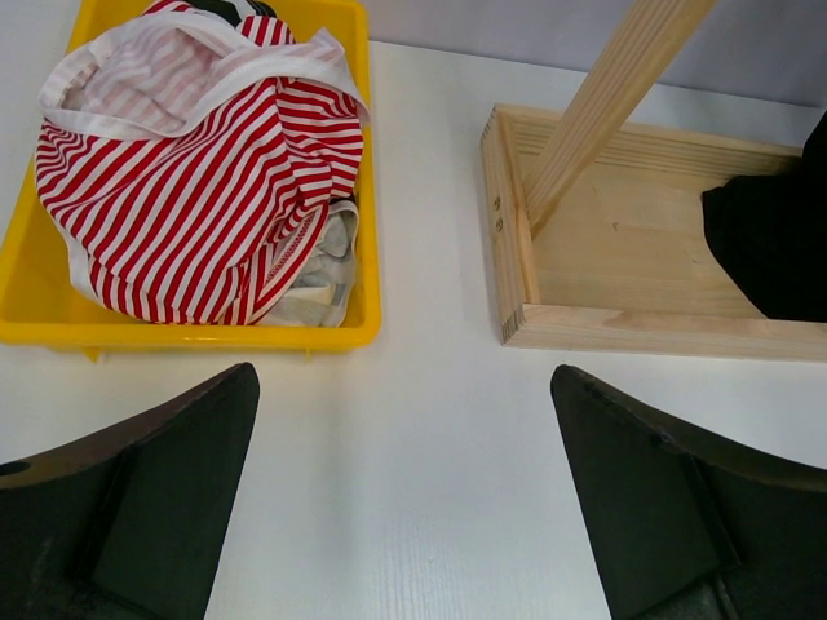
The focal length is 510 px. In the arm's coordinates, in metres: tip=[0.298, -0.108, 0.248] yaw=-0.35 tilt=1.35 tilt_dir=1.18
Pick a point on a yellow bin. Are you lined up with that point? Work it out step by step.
Yellow bin: pixel (41, 309)
Spot straight below the gripper: (345, 494)
Gap right in the picture ≈ -0.219 m
Gap up in the picture ≈ 0.108 m
Picture right, in the arm's axes = (cos(yaw), sin(yaw)) = (cos(-0.35), sin(-0.35)) = (0.939, -0.343)
Picture up, in the arm's axes = (-sin(yaw), cos(yaw)) = (0.343, 0.939)
Move = gap right × picture right + gap up × picture up = -0.219 × (0.939, -0.343) + 0.108 × (0.343, 0.939) = (-0.169, 0.177) m
Target = tip + move = (0.298, -0.108) + (-0.169, 0.177) = (0.129, 0.069) m
Distance to move = √((-0.169)² + 0.177²) = 0.245 m
Lined up (within 0.02 m)? 0.245 ≥ 0.02, so no
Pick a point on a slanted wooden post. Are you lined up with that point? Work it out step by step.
Slanted wooden post: pixel (655, 29)
Spot straight below the gripper: (345, 494)
Gap right in the picture ≈ 0.137 m
Gap up in the picture ≈ 0.218 m
Picture right, in the arm's axes = (cos(yaw), sin(yaw)) = (cos(-0.35), sin(-0.35)) = (0.939, -0.343)
Picture up, in the arm's axes = (-sin(yaw), cos(yaw)) = (0.343, 0.939)
Move = gap right × picture right + gap up × picture up = 0.137 × (0.939, -0.343) + 0.218 × (0.343, 0.939) = (0.203, 0.158) m
Target = tip + move = (0.298, -0.108) + (0.203, 0.158) = (0.501, 0.050) m
Distance to move = √(0.203² + 0.158²) = 0.257 m
Lined up (within 0.02 m)? 0.257 ≥ 0.02, so no
